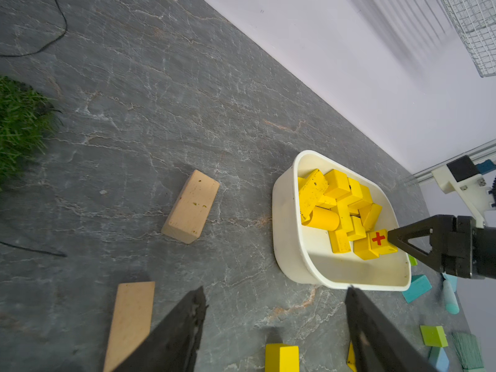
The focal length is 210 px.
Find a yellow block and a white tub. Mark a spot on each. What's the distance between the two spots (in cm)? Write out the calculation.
Yellow block: at (281, 353), depth: about 19.8 cm
White tub: at (308, 261), depth: about 20.7 cm
Difference across the image: about 8.3 cm
Depth difference = 20.7 - 19.8 = 0.9 cm
Straight-line distance = sqrt(difference across the image^2 + depth difference^2) = sqrt(8.3^2 + 0.9^2) = 8.3 cm
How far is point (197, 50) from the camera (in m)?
0.327
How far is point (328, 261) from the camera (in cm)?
31.9
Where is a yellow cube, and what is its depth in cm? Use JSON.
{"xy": [357, 234], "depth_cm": 34.2}
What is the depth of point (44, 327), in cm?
13.6
